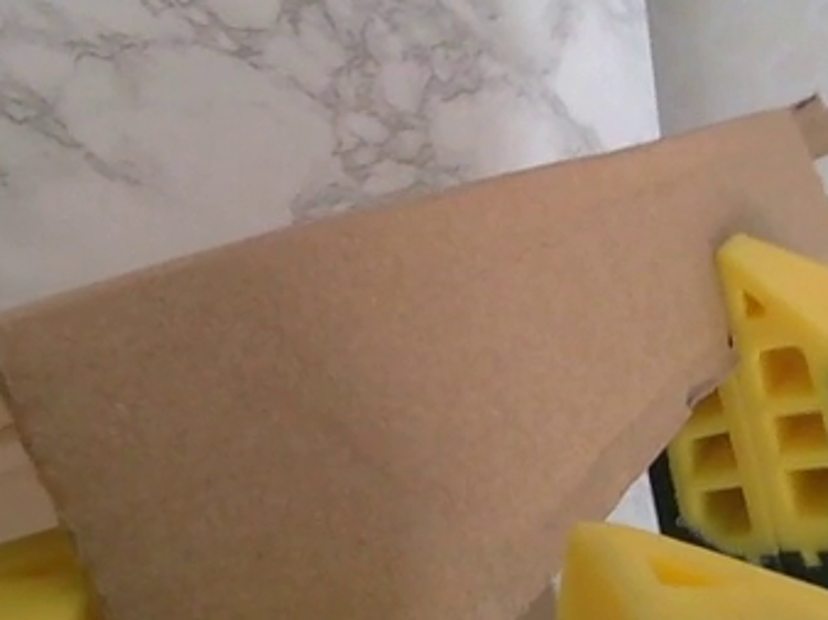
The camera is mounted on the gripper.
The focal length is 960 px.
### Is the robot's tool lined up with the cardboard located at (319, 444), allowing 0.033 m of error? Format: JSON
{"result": true}

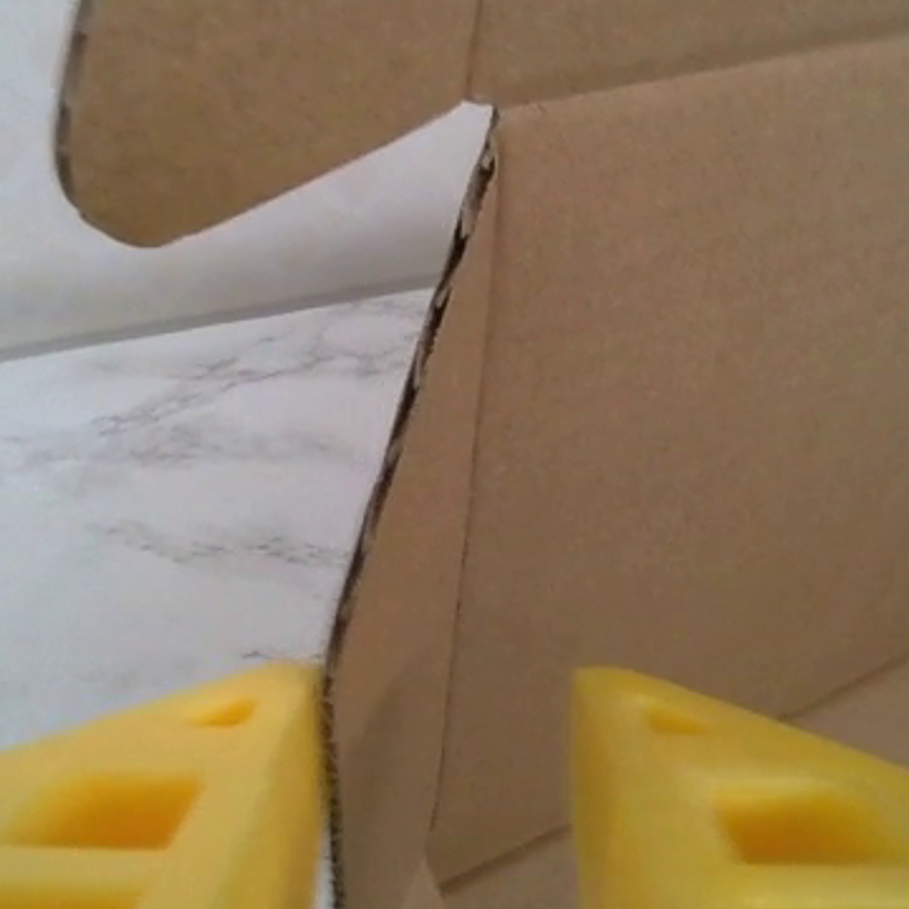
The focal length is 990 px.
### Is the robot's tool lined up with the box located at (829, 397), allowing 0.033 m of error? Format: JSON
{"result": false}

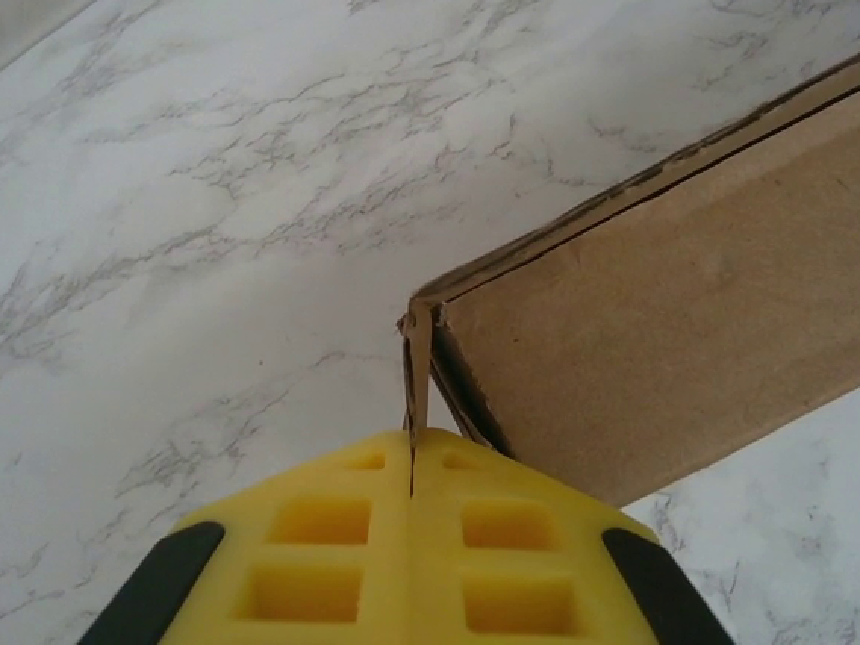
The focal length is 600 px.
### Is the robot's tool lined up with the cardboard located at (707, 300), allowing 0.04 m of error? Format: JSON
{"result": false}

